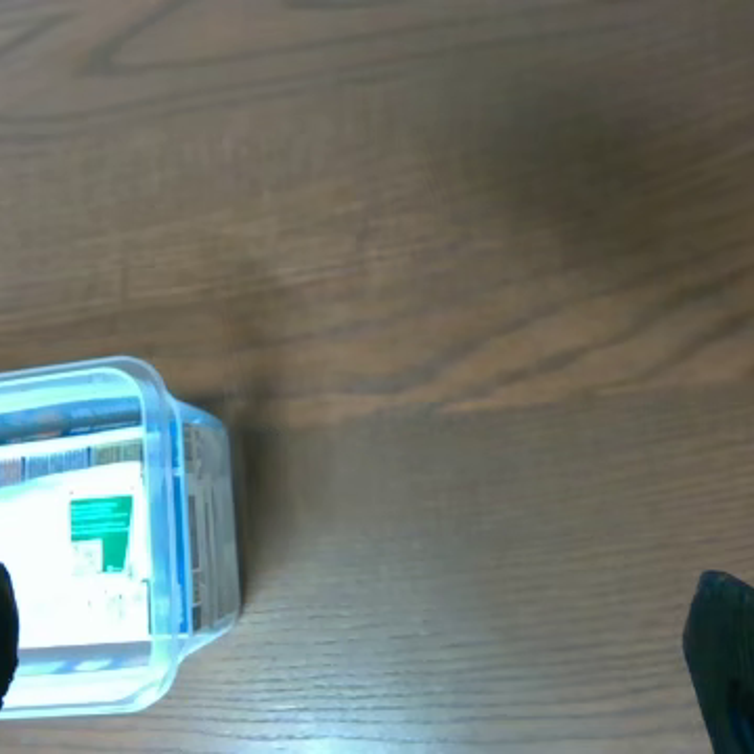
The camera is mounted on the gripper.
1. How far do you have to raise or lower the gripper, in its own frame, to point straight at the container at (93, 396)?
Move 6.0cm down.
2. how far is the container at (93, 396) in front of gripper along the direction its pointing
19.2cm more.
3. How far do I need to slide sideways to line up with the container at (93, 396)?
About 11.3cm left.
